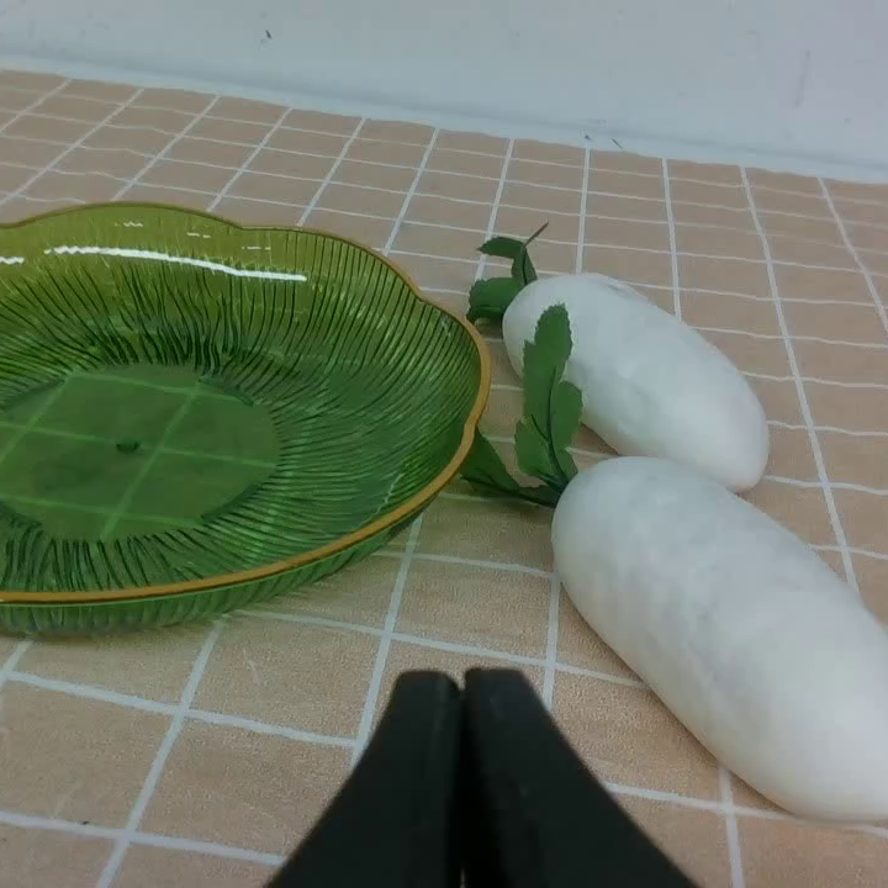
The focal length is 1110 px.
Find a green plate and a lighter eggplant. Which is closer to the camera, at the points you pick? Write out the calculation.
Green plate: pixel (90, 417), depth ≈ 41.4 cm
Lighter eggplant: pixel (704, 593), depth ≈ 30.2 cm
Compare the depths: 30.2 < 41.4
Answer: lighter eggplant
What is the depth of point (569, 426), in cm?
38.4
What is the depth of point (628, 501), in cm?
33.8
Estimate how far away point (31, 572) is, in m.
0.34
